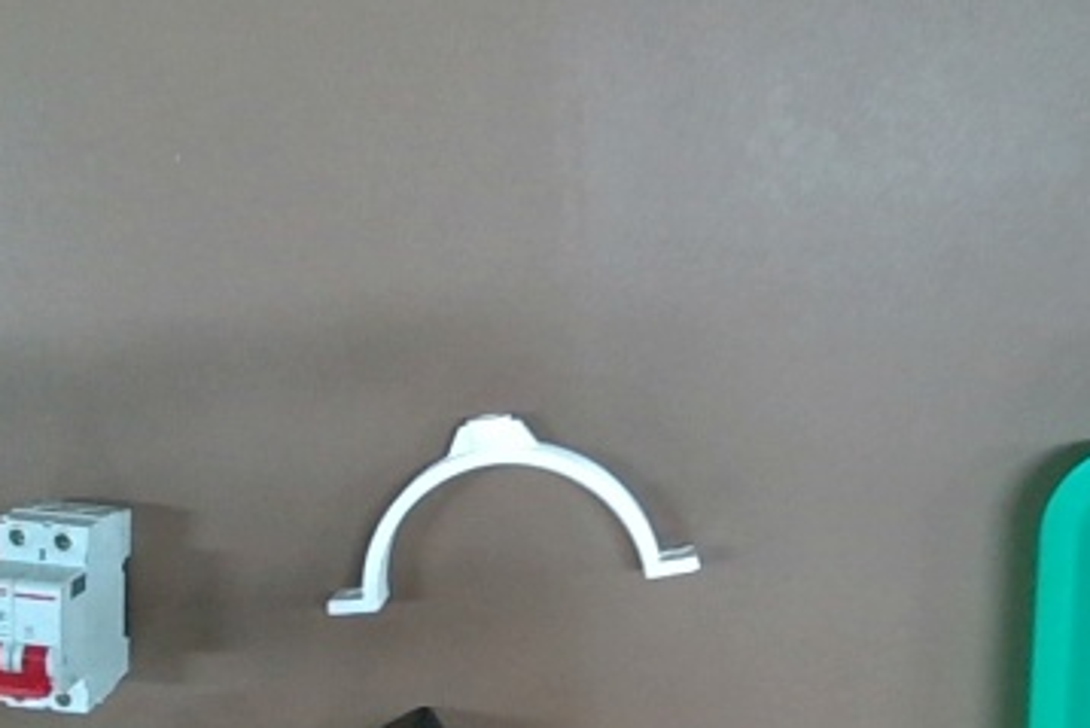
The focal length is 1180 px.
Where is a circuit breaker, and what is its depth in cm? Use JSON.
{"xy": [50, 601], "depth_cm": 43.0}
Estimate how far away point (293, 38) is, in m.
0.446
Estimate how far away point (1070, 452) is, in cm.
48.1
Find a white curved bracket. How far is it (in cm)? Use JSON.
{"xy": [491, 437], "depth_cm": 46.5}
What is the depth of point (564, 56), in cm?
44.7
